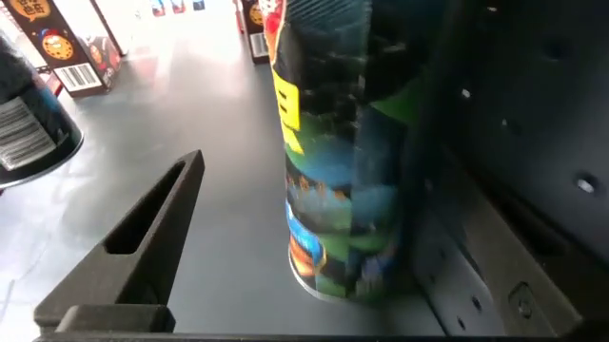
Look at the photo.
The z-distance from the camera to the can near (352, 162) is 0.109m.
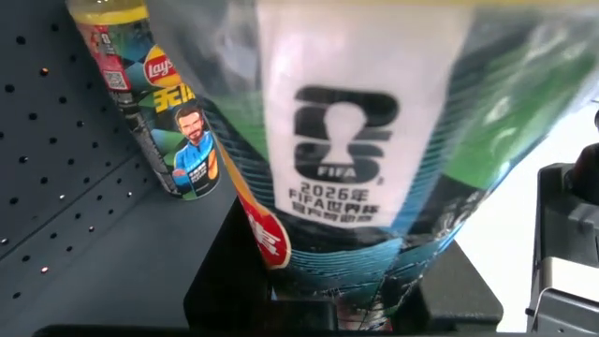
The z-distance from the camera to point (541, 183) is 0.513m.
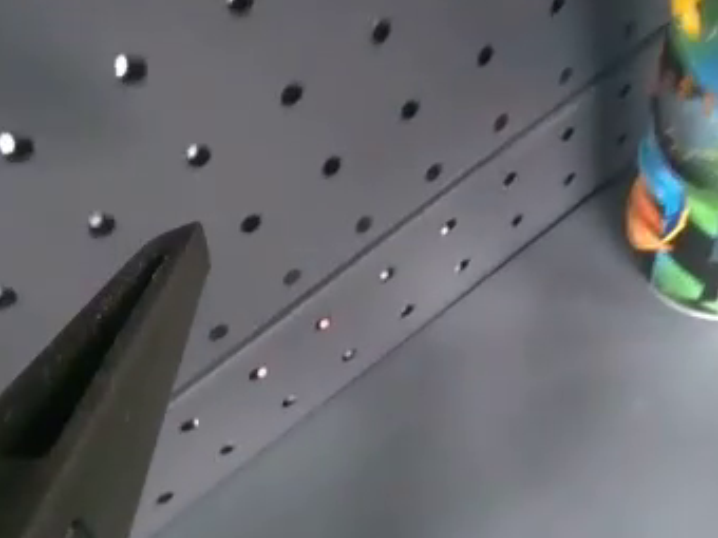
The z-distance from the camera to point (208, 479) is 0.227m.
